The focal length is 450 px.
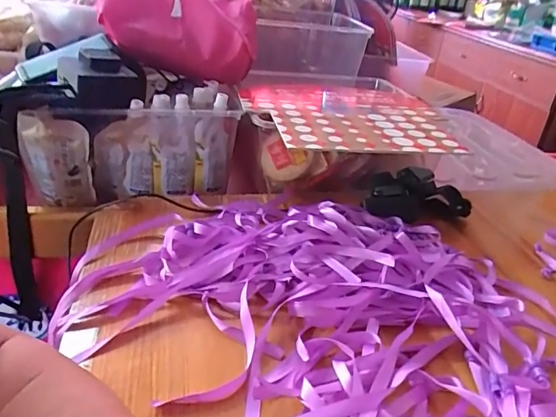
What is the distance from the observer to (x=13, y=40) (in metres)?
0.831

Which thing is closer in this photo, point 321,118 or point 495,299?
point 495,299

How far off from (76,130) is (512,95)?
7.644 feet

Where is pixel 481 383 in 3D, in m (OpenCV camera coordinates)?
(0.162, 0.139, 0.354)

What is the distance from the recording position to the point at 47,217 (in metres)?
0.587

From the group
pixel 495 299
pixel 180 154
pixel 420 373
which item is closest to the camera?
pixel 420 373

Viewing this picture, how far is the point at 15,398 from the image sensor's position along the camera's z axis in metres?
0.248

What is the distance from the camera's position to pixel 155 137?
1.980 feet

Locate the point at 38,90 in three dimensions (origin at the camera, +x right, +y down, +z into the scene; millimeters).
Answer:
(-289, -142, 561)

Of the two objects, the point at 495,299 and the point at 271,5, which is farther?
the point at 271,5

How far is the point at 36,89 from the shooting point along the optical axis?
56.5 centimetres

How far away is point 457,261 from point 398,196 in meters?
0.130

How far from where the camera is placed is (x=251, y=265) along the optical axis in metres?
0.436

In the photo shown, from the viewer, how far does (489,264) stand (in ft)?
1.553

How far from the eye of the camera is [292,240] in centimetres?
45.6

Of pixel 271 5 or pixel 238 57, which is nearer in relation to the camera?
pixel 238 57

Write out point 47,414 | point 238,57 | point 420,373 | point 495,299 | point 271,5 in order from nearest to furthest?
point 47,414 < point 420,373 < point 495,299 < point 238,57 < point 271,5

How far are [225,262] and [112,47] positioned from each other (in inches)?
14.92

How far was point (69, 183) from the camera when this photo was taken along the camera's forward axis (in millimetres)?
604

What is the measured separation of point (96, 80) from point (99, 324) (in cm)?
32.1

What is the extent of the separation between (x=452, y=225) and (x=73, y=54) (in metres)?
0.537

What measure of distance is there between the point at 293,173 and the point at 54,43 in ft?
1.474

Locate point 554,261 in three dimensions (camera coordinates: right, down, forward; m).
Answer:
(0.319, 0.062, 0.510)
